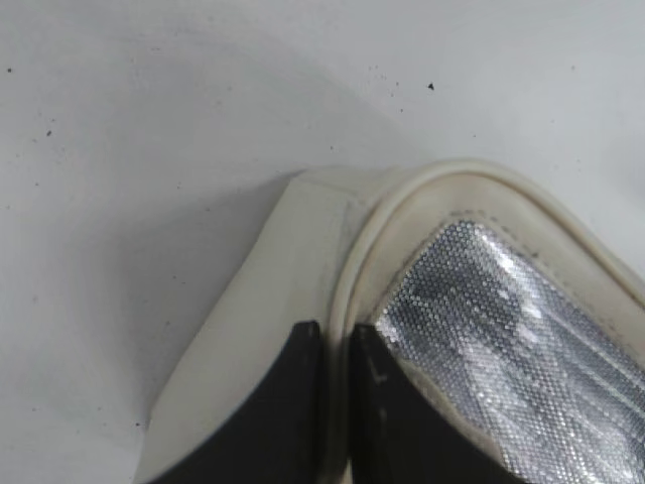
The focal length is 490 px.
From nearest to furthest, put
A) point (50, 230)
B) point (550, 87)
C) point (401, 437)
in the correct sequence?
point (401, 437)
point (50, 230)
point (550, 87)

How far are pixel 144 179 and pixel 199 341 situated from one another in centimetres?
8.4

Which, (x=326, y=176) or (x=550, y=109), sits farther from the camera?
(x=550, y=109)

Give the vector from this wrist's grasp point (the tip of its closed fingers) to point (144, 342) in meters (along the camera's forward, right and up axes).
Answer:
(0.127, -0.091, -0.022)

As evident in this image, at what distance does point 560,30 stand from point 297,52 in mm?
154

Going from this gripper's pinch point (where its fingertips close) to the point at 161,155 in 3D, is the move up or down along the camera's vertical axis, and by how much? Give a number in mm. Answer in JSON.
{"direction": "up", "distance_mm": 69}

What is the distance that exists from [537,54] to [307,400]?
0.268 m

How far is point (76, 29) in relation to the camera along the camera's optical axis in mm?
230

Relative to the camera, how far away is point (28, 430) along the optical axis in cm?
23.8

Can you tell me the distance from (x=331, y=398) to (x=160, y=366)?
16.6cm

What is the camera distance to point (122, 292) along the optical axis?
9.58 inches

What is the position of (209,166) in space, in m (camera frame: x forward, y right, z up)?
(0.248, -0.057, 0.029)

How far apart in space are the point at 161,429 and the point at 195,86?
16.8 centimetres

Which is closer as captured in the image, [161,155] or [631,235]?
[161,155]

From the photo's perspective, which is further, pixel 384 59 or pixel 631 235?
pixel 631 235

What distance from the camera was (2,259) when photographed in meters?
0.231

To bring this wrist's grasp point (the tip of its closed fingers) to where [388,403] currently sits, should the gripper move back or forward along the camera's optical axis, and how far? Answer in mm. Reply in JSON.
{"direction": "back", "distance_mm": 38}

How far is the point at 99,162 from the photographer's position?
0.237 metres

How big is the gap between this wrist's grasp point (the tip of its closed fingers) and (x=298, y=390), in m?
0.035

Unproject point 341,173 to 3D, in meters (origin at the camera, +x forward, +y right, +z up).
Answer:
(0.255, 0.010, 0.027)

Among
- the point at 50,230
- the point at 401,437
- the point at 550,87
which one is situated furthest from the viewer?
the point at 550,87

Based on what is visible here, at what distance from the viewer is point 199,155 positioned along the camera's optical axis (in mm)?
246

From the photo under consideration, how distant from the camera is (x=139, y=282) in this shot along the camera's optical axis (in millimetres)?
245

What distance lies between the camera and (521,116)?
0.934 feet

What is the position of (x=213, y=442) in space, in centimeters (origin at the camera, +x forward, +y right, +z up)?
(7.1, -1.6, -3.1)

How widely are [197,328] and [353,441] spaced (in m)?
0.168

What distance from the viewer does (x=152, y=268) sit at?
0.246 metres
